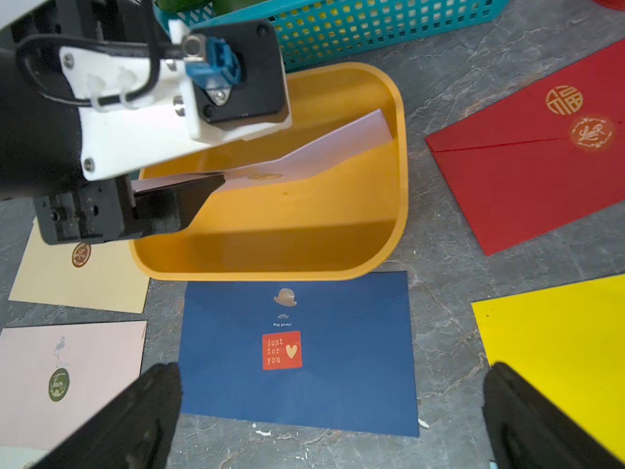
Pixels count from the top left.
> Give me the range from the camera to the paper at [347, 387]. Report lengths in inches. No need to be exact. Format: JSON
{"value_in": 10}
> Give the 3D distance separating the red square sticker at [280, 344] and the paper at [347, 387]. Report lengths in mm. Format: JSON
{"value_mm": 66}
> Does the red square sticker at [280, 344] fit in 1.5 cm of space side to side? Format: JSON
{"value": false}
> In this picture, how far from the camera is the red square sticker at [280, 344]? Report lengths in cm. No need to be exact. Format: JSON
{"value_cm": 28}
